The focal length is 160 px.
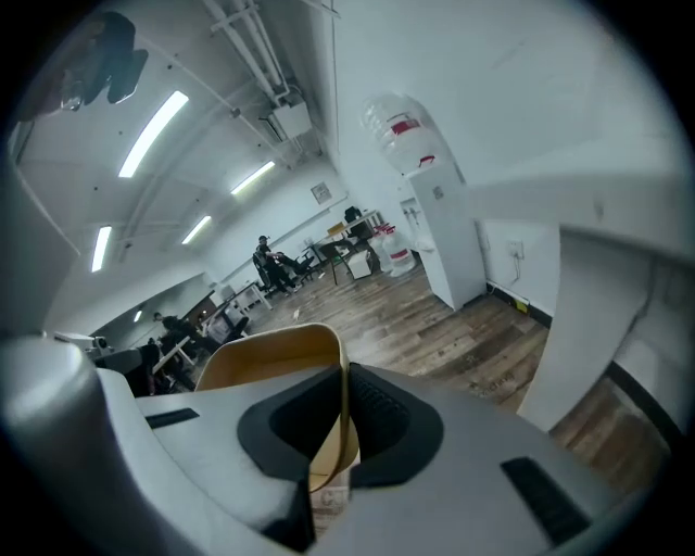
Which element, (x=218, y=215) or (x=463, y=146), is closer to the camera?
(x=463, y=146)

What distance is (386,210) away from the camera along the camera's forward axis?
7.246ft

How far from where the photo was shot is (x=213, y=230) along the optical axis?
4.419 metres

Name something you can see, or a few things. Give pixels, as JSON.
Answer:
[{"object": "thin tan wall", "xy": [272, 365]}]

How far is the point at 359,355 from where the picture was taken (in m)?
1.045

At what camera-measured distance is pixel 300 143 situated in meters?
3.292

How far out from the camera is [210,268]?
4.804 metres

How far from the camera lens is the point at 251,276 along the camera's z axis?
16.909 feet

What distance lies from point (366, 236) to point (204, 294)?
20.757 ft

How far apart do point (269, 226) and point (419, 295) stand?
492.2 cm

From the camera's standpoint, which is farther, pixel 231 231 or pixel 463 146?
pixel 231 231

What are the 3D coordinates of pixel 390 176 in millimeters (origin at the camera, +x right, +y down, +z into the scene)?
(425, -1068, 1472)

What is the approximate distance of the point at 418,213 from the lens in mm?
780

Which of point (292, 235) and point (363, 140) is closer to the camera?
point (363, 140)

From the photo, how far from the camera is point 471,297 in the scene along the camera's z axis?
890 millimetres

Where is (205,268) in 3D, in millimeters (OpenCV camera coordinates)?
(-5167, -437, 4771)

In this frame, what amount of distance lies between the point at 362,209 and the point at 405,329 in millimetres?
3566

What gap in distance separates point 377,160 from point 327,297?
6.212 feet
